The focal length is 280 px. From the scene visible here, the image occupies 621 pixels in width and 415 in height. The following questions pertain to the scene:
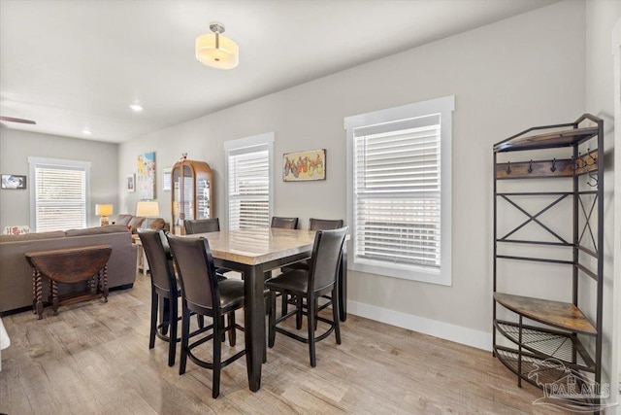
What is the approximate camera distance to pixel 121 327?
2.78 meters

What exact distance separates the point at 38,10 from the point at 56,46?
0.57 meters

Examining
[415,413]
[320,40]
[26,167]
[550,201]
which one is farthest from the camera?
[26,167]

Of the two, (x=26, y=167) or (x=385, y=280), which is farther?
(x=26, y=167)

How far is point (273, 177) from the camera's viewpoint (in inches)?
153

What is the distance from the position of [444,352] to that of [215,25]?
129 inches

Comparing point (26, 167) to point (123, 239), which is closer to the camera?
point (123, 239)

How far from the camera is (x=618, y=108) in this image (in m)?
1.38

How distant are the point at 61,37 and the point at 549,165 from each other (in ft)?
13.6

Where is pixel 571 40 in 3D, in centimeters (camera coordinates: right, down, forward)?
(189, -121, 204)

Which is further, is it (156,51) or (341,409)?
(156,51)

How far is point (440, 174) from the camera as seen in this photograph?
8.53 feet

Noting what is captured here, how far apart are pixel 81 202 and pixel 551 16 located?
28.2 feet

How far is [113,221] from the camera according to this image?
695cm

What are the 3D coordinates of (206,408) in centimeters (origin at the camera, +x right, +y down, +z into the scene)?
(-62, 120, 168)

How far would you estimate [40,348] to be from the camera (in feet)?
7.79

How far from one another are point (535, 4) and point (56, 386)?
4346 millimetres

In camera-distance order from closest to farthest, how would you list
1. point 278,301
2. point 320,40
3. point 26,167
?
point 320,40
point 278,301
point 26,167

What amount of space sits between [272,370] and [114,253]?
295 centimetres

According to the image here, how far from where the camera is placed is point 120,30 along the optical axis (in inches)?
94.7

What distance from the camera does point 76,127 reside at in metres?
5.55

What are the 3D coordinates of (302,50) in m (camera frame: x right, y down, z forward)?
(-0.08, -1.52, 2.72)

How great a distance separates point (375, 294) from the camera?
2.98 m
